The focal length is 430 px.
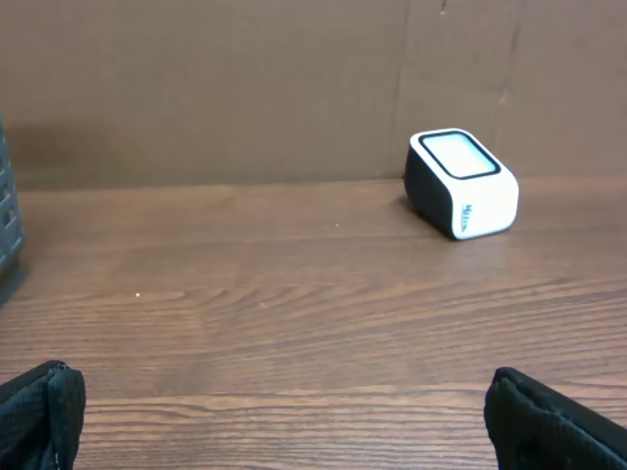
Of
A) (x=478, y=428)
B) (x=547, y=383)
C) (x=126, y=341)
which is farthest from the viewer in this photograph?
(x=126, y=341)

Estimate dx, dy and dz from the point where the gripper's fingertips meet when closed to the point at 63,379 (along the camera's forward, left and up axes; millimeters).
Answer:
(-8, 45, 3)

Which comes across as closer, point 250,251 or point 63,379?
point 63,379

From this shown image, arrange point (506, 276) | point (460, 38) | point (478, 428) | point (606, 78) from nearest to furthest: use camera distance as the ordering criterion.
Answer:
1. point (478, 428)
2. point (506, 276)
3. point (460, 38)
4. point (606, 78)

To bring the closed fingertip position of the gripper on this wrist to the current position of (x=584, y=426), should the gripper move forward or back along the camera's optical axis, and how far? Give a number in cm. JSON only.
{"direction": "back", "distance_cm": 2.4}

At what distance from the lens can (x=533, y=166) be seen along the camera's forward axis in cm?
65.2

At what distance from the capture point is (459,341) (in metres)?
0.347

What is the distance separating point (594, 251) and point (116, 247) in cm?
51.9

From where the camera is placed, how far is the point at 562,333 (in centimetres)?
35.8

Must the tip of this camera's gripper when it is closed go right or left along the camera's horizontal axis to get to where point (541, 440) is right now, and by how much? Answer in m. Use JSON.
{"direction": "right", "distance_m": 0.050}

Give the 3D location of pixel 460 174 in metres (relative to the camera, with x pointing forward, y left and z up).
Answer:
(0.477, -0.159, 0.067)

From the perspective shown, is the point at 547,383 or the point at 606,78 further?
the point at 606,78

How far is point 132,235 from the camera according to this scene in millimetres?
488

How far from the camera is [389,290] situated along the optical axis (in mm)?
404

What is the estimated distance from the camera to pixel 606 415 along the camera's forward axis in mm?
291

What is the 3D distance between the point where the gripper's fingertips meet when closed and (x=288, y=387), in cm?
22.3

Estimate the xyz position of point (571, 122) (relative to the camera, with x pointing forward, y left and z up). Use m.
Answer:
(0.623, -0.361, 0.159)

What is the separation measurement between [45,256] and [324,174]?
0.384 meters

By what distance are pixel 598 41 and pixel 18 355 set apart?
29.00 inches

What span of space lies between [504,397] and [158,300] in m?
0.345

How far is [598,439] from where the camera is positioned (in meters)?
0.067

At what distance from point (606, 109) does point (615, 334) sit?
15.67 inches

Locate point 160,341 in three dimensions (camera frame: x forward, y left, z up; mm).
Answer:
(339, 126, -87)

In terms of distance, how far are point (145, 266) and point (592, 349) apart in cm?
40.5

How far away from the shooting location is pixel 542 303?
0.391 meters

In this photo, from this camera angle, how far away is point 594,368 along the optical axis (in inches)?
12.88

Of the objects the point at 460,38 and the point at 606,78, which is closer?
the point at 460,38
